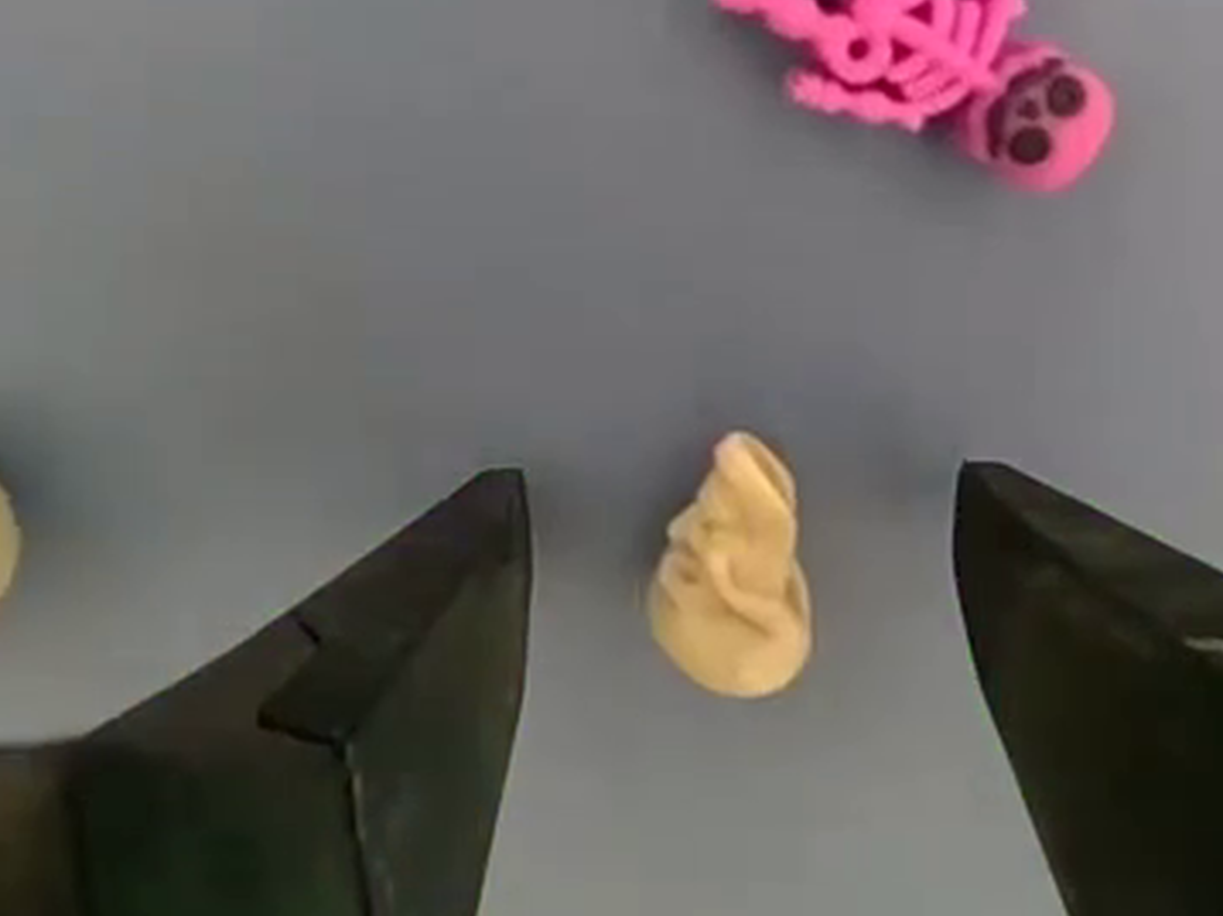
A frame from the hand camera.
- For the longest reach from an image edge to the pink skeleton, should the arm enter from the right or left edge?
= left
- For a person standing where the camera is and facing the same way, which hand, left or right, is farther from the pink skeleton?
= left
